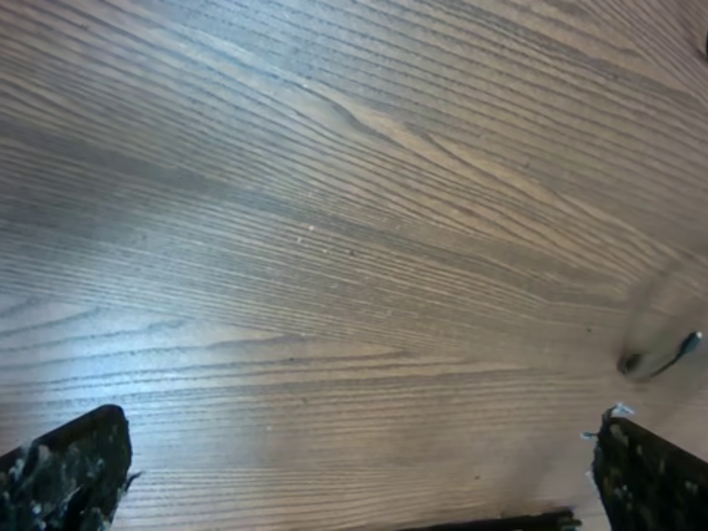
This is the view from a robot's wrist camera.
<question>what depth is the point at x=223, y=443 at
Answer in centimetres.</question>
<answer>35.7 cm</answer>
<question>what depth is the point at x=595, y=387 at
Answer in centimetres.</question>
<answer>52.9 cm</answer>
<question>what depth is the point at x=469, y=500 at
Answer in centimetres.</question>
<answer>52.0 cm</answer>
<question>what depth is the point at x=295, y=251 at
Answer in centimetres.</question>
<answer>31.8 cm</answer>
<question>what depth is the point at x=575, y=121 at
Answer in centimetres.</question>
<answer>36.7 cm</answer>
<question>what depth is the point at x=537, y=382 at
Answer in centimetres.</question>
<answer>48.3 cm</answer>
